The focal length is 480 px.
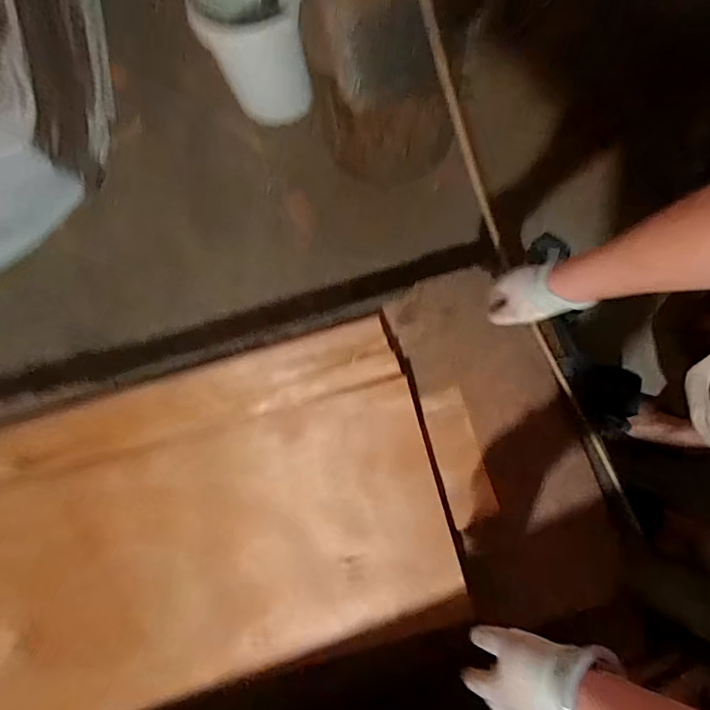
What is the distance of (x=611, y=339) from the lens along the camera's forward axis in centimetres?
115.9

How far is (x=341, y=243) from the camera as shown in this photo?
3.847 ft

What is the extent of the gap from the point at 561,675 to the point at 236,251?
3.417 feet

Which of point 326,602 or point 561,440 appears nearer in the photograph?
point 326,602

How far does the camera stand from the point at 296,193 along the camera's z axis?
1.118 m

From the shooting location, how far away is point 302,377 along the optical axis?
800 mm

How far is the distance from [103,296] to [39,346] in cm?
17.4

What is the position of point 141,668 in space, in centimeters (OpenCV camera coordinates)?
(-29.1, 43.1, 68.2)

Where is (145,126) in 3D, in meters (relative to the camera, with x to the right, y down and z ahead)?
(-0.463, -0.509, 1.085)

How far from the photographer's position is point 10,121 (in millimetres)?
975

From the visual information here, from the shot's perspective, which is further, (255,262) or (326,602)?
(255,262)

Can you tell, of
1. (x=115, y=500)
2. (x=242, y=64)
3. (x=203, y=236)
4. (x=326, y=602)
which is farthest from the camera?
(x=203, y=236)

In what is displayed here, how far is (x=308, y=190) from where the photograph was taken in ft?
3.696

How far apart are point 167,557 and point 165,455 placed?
0.499 ft

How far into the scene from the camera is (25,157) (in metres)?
1.009

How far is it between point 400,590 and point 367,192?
0.826 meters

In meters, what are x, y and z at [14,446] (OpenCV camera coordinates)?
(-0.558, 0.151, 0.827)

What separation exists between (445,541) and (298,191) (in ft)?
2.690

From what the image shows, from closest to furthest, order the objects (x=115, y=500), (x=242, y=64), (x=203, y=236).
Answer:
1. (x=115, y=500)
2. (x=242, y=64)
3. (x=203, y=236)

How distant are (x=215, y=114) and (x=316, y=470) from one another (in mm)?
863

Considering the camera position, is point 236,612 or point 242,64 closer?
point 236,612

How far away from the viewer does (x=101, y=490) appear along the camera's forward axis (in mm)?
782

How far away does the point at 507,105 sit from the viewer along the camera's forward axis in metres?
1.123
